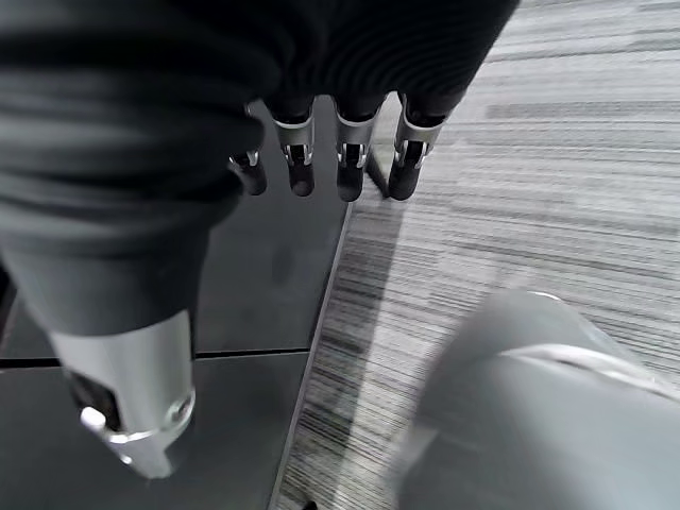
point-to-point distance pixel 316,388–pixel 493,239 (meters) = 0.436
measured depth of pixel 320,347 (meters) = 0.691
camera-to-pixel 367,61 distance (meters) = 0.074
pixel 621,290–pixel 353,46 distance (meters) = 0.618
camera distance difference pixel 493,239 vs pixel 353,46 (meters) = 0.520
